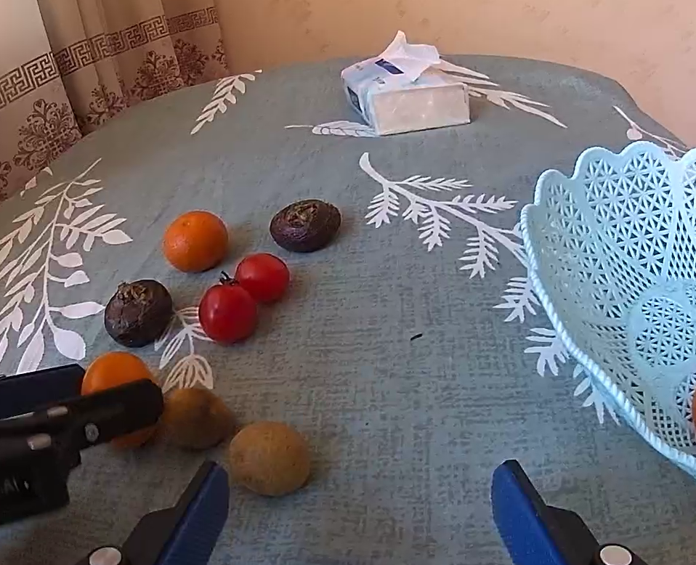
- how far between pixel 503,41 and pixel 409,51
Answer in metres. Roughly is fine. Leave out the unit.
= 0.81
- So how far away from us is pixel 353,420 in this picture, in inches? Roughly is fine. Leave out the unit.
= 7
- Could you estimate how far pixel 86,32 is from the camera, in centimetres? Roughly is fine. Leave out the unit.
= 61
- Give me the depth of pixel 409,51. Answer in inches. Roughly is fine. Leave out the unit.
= 16
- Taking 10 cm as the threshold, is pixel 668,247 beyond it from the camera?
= Yes.
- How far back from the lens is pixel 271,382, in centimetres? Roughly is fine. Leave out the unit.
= 19
